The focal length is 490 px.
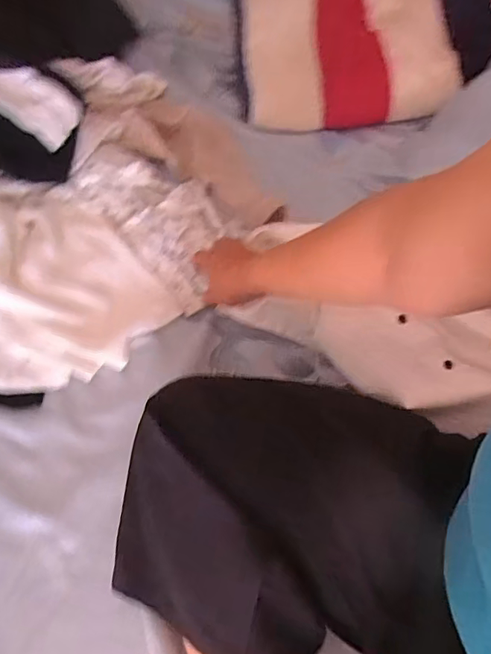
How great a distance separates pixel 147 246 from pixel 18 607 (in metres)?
0.471

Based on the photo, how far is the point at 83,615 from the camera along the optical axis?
1.516 ft

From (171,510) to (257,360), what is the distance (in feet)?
0.883

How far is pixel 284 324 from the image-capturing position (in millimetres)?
621

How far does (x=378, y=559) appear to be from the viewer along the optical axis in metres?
0.385

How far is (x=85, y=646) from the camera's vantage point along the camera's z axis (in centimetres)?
44.8

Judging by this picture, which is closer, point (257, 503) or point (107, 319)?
point (257, 503)

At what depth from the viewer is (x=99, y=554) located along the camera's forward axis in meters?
0.487

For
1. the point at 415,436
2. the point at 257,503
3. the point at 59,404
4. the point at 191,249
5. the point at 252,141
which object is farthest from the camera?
the point at 252,141

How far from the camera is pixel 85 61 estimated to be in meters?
0.816

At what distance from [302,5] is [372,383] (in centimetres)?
65.4

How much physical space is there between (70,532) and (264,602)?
23.6cm

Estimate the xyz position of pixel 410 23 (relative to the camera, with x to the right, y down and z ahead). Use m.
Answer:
(0.256, -0.476, 0.879)

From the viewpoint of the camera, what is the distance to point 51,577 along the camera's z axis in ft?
1.570

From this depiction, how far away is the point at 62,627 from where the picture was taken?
0.457 m

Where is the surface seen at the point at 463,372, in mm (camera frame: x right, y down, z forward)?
(257, 58, 612)

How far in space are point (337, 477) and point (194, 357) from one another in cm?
26.9

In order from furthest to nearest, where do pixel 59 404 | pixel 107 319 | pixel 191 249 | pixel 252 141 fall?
pixel 252 141 → pixel 191 249 → pixel 107 319 → pixel 59 404

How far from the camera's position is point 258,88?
860mm

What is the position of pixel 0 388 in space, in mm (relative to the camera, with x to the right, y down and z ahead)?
(-306, 77, 577)

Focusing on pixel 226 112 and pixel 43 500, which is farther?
pixel 226 112

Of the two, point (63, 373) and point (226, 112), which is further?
point (226, 112)

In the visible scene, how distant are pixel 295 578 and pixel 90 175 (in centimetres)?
59.3
